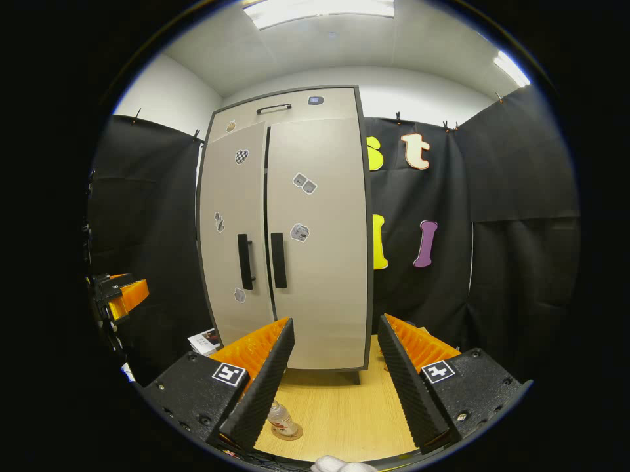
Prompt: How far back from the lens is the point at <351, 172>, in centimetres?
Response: I'd estimate 36.4 centimetres.

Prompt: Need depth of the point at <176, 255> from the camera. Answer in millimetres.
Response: 779 millimetres from the camera.

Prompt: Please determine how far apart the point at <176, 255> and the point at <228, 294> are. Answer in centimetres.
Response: About 55.0 centimetres.

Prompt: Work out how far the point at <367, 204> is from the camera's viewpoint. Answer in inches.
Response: Looks like 14.3 inches.

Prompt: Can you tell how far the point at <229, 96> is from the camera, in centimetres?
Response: 137.1 centimetres from the camera.

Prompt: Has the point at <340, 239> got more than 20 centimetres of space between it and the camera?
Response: yep

